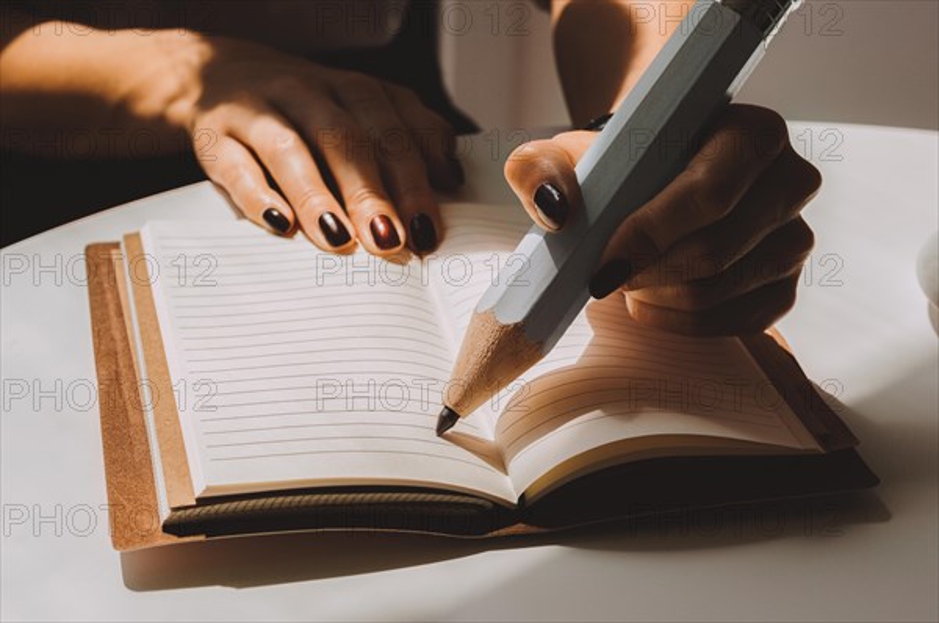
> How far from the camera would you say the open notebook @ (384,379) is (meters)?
Somewhere near 0.53 meters.
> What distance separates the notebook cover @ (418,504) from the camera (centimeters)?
Looks like 49 centimeters.
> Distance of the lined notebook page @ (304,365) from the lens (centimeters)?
Estimated at 53 centimeters.
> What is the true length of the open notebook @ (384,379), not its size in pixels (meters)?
0.25 meters, roughly.
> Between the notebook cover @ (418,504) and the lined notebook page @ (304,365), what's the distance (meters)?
0.07 meters or so.
